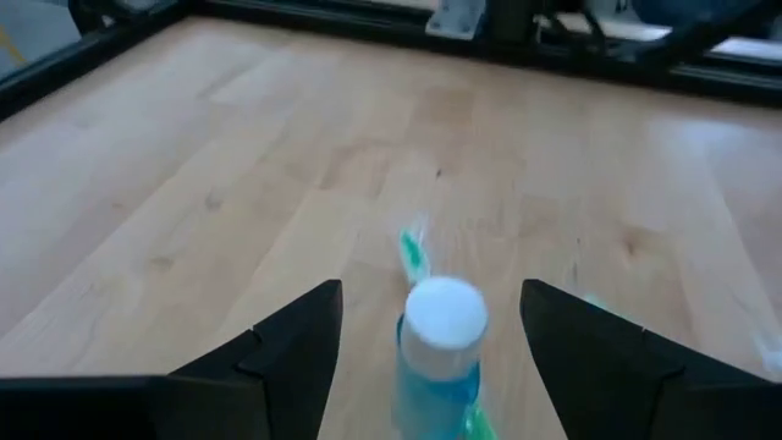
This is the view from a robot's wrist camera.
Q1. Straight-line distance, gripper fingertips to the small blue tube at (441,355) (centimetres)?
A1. 1.7 cm

